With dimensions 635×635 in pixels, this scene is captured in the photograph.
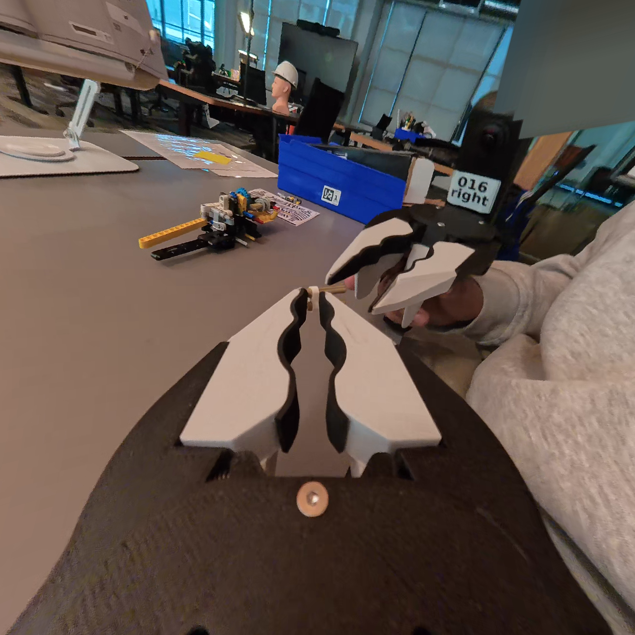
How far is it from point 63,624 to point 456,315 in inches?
11.58

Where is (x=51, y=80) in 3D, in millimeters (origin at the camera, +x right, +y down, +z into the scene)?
(-3891, -3461, 3891)

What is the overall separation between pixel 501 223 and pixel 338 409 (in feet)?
7.881

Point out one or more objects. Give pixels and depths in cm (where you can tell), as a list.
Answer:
- black beam (185, 247): 29.6 cm
- yellow beam (170, 232): 29.0 cm
- table (86, 309): 21.3 cm
- grey sweatshirt sleeve (549, 343): 19.3 cm
- white bush (314, 294)

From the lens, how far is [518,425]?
0.150m

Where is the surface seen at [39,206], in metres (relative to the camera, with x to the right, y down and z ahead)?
(-0.322, -0.129, 0.308)

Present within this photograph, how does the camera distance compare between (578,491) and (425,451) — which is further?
(578,491)

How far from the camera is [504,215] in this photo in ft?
6.374

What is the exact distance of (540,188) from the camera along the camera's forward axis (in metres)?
1.695

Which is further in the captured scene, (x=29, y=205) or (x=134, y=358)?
(x=29, y=205)

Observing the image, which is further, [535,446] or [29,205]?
[29,205]

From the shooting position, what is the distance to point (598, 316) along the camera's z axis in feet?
0.582

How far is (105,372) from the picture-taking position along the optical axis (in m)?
0.178

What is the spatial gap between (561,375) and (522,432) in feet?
0.192

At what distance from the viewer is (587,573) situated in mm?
121

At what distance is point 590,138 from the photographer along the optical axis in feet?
14.127

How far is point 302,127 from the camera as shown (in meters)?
2.238

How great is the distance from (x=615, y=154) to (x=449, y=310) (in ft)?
21.919
